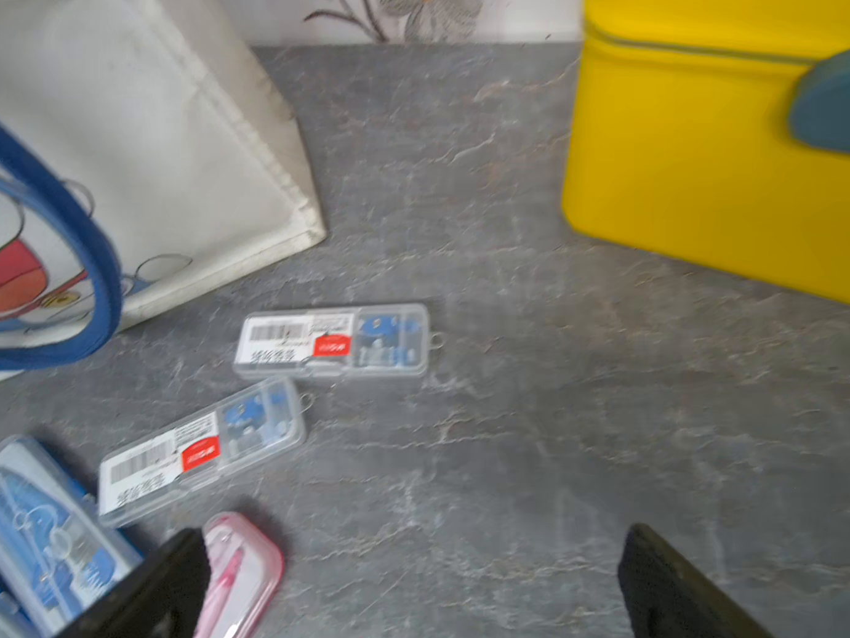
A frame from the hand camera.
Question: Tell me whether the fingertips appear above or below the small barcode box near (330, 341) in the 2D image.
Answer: below

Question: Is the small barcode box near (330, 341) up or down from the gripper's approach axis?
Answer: down

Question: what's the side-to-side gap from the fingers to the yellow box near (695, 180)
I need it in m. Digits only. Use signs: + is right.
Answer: 0.133

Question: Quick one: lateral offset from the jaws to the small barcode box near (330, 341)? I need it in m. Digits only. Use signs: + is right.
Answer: -0.049

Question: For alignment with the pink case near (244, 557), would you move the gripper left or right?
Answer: left

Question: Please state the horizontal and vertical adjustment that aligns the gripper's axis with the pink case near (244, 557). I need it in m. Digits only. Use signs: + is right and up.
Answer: (-0.087, -0.115)

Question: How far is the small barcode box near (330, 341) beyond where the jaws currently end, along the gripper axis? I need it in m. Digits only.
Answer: 0.164

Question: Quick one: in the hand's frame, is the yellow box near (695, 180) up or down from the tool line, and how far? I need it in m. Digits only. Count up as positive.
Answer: 0.056

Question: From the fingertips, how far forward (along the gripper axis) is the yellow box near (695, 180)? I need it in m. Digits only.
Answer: 0.139

